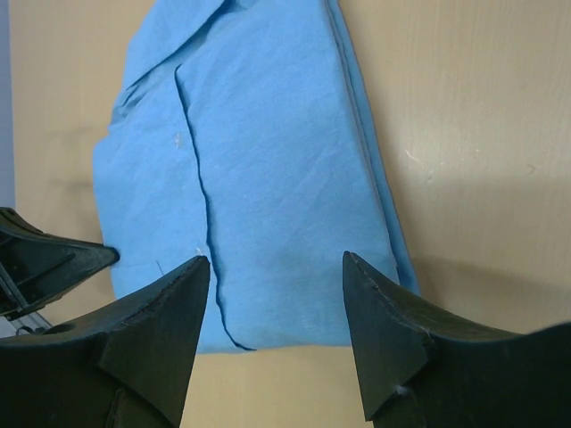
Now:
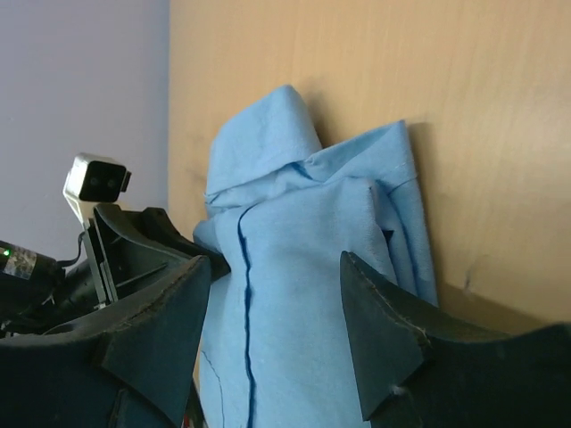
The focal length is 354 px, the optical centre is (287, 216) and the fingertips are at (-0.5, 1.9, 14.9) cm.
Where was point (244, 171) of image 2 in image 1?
[176, 37]
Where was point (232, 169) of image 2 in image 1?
[161, 44]
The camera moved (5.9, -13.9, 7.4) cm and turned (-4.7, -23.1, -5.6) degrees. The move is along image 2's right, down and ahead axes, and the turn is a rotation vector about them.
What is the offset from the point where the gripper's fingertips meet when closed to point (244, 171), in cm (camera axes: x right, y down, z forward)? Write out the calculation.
Match in image 1: (176, 37)
Lens distortion: small
With the camera's turn undone = (176, 37) rotated by (4.7, 23.1, 5.6) degrees = (340, 2)
Shift in y = 2 - 171 = -169 px
Pixels from centre = 2 - 216 = -214 px
Depth = (focal length · move down - pixels from centre · move ahead) / shift = (354 · (-13.9) - (-214) · 7.4) / (-169) = (-4920.6 - (-1583.6)) / (-169) = -3337 / (-169) = 19.7 cm
Right of the camera = (x - centre x) · depth / focal length = (244 - 287) · 19.7 / 354 = -2.4 cm
Down from the camera = (y - centre y) · depth / focal length = (171 - 216) · 19.7 / 354 = -2.5 cm
Offset = (right, down, depth) - fingertips = (-2.4, -2.5, 19.7) - (-0.5, 1.9, 14.9) = (-1.9, -4.4, 4.8) cm
Would closing now pinch that exact spot? no
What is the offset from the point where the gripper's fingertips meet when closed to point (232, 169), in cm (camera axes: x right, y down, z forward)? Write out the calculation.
Match in image 1: (161, 44)
Lens distortion: small
With the camera's turn undone = (161, 44) rotated by (4.7, 23.1, 5.6) degrees = (325, 11)
Shift in y = 11 - 169 = -158 px
Pixels from centre = 11 - 216 = -205 px
Depth = (focal length · move down - pixels from centre · move ahead) / shift = (354 · (-13.9) - (-205) · 7.4) / (-158) = (-4920.6 - (-1517)) / (-158) = -3403.6 / (-158) = 21.5 cm
Right of the camera = (x - centre x) · depth / focal length = (232 - 287) · 21.5 / 354 = -3.3 cm
Down from the camera = (y - centre y) · depth / focal length = (169 - 216) · 21.5 / 354 = -2.9 cm
Offset = (right, down, depth) - fingertips = (-3.3, -2.9, 21.5) - (-0.5, 1.9, 14.9) = (-2.8, -4.8, 6.6) cm
Would closing now pinch that exact spot? no
